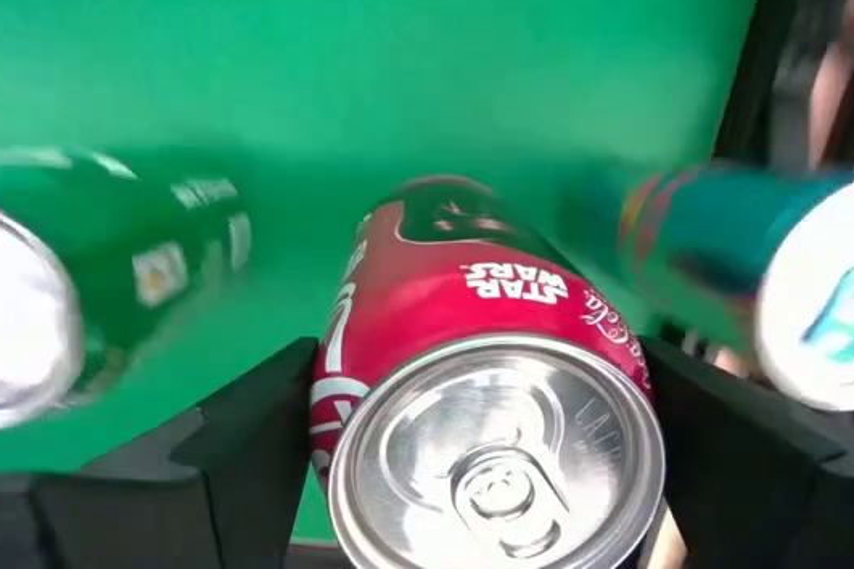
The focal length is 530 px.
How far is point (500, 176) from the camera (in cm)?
23.2
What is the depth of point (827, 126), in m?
0.22
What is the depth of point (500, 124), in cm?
22.6
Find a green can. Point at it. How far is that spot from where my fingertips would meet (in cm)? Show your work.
Where the fingertips would meet: pixel (488, 363), depth ≈ 10.9 cm
Green can: pixel (23, 312), depth ≈ 10.8 cm
Forward = object depth − fingertip depth = 10.8 − 10.9 = -0.1 cm
Right of the fingertips ≈ -9.7 cm
Down from the fingertips ≈ -1.0 cm
Distance = √(forward² + right² + down²) = √((-0.1)² + (-9.7)² + (-1.0)²) = 9.8 cm
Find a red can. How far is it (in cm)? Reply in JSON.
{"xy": [481, 415], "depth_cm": 8.4}
